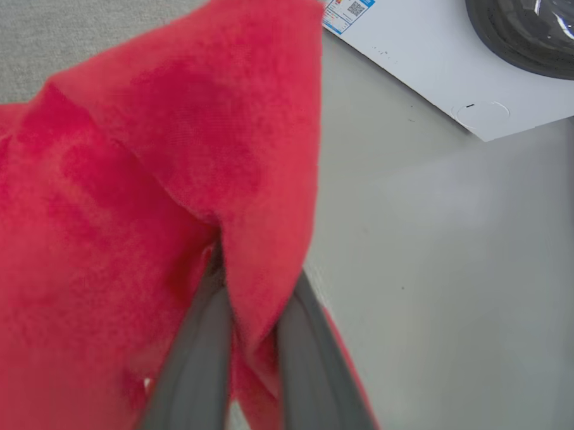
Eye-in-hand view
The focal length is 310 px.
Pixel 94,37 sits 0.15 m from the camera.
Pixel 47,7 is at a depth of 0.14 m.
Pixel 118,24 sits 0.16 m from the camera.
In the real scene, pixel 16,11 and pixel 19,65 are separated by 0.03 m, point to point.
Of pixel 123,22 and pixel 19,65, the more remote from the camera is pixel 123,22.
